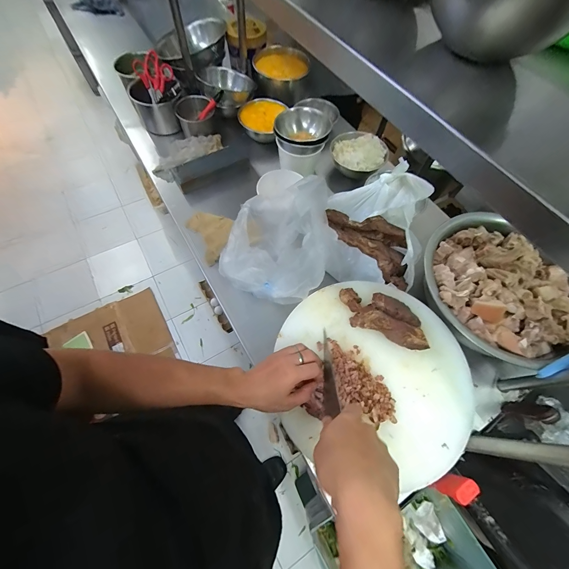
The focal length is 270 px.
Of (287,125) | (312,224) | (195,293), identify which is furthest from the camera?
(195,293)

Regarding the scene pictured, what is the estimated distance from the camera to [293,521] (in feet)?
3.820

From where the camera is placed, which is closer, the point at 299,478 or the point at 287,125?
the point at 287,125

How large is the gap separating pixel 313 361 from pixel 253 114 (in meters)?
0.838

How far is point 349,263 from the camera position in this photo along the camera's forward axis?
2.151 ft

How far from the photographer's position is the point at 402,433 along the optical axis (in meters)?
0.452

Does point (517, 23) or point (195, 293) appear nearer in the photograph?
point (517, 23)

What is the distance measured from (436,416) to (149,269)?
1.767m

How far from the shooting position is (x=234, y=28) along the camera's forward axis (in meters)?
0.956

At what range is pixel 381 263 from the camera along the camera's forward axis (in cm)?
68.7

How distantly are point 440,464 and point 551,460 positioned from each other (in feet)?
0.484

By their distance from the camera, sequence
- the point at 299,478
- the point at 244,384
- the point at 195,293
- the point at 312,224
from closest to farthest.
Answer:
the point at 244,384 → the point at 312,224 → the point at 299,478 → the point at 195,293

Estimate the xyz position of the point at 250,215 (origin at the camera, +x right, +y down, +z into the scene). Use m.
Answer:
(-0.082, -0.166, 0.663)

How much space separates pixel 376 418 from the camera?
459 mm

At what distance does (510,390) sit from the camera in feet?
1.938

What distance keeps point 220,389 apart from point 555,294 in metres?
0.704

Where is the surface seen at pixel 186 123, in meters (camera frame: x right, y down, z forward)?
(-0.303, -0.500, 0.851)

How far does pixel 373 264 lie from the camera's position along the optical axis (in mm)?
639

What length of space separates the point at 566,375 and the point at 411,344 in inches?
9.97

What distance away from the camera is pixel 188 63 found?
0.876 metres

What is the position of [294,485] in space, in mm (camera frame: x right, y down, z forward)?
(44, 890, 1213)

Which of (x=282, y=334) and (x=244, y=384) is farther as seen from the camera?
(x=282, y=334)

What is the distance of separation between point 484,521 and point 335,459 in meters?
0.713
